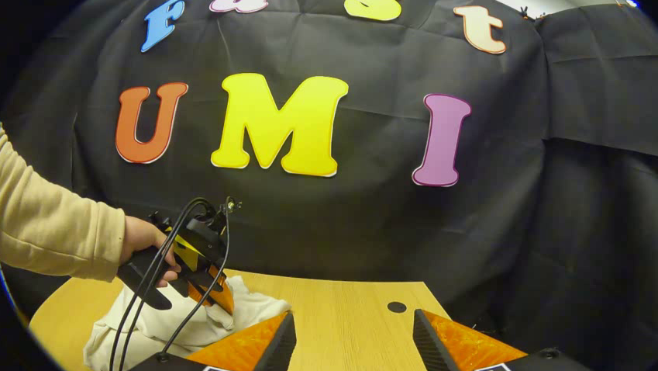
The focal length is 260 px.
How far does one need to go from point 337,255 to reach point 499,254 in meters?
0.60

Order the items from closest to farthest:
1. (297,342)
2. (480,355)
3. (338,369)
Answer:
(480,355) → (338,369) → (297,342)

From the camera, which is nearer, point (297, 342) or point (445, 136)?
point (297, 342)

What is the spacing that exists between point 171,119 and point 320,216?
23.05 inches

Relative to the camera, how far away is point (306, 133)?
0.67 meters

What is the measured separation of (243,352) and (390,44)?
84.6 cm

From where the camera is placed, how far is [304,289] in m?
0.66

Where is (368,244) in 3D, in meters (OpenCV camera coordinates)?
(0.120, 0.206, 0.736)

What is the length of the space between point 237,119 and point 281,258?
0.48m

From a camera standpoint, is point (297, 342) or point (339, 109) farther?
point (339, 109)

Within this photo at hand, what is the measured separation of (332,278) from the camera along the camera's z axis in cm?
75.3

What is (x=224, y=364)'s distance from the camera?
73 mm

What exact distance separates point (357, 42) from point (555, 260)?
101.4 cm

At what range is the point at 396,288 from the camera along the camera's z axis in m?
0.69

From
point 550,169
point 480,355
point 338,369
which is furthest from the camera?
point 550,169

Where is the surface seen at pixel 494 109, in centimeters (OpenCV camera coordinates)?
(53.7, -30.4, 65.8)

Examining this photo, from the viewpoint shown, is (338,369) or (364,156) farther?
(364,156)

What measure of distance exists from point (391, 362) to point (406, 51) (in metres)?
0.94

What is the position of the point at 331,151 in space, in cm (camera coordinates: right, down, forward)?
(0.5, -10.5, 67.7)

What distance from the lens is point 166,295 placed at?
491 mm

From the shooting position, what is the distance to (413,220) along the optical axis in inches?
28.53

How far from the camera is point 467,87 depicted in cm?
65.2

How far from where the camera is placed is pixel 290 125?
26.11 inches
